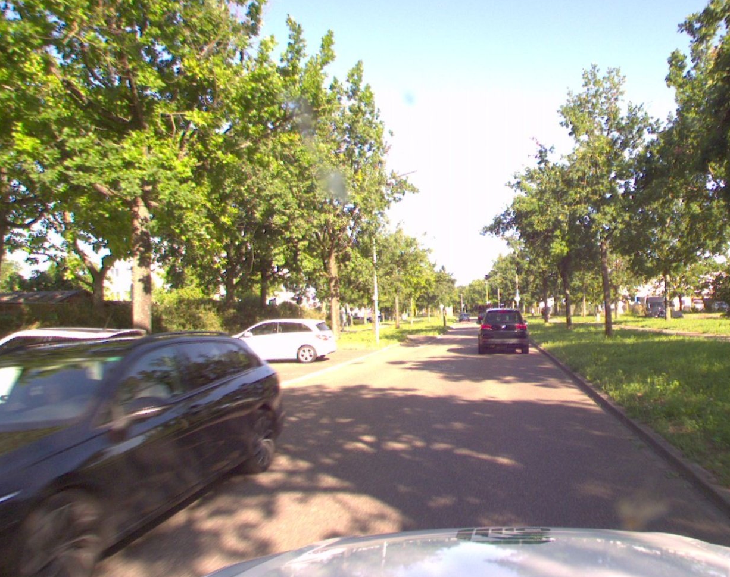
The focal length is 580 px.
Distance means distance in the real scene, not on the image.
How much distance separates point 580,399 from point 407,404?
298cm

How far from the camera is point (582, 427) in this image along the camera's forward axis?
7.09 meters

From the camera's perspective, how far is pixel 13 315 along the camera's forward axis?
73.8ft

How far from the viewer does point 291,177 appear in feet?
50.1

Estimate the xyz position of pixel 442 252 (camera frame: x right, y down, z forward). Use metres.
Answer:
(6.93, -3.07, 49.72)

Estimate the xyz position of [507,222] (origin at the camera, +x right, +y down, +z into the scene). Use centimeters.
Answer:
(833, -381, 3271)

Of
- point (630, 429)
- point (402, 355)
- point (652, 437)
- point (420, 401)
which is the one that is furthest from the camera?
point (402, 355)

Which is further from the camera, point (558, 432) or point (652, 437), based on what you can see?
point (558, 432)

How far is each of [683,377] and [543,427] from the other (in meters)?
3.91

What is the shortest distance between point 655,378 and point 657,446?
12.7 ft

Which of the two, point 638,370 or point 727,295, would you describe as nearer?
point 638,370

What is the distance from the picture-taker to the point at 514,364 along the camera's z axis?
16.0m

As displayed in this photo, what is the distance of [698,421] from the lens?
19.7ft

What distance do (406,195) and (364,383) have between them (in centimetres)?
1652

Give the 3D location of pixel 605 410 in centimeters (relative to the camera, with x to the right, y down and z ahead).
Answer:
(364, 184, 818)

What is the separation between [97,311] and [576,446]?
22.0 metres

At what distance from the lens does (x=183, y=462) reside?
473cm

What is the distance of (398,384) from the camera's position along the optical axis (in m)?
12.8

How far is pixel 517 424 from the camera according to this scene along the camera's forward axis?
7.56m

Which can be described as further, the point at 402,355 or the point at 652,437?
the point at 402,355

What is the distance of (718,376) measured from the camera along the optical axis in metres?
9.00

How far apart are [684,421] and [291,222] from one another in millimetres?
25949

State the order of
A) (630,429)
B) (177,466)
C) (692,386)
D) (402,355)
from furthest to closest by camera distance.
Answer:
(402,355)
(692,386)
(630,429)
(177,466)
